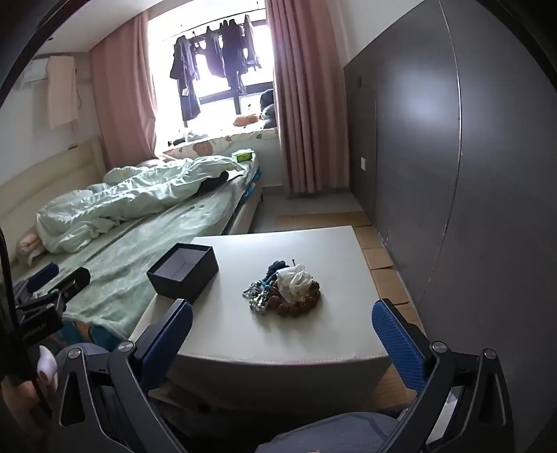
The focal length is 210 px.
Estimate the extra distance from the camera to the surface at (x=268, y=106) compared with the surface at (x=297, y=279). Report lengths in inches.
54.7 in
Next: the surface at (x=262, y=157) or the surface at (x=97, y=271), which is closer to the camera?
The surface at (x=97, y=271)
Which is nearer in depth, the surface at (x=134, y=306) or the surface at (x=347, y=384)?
The surface at (x=347, y=384)
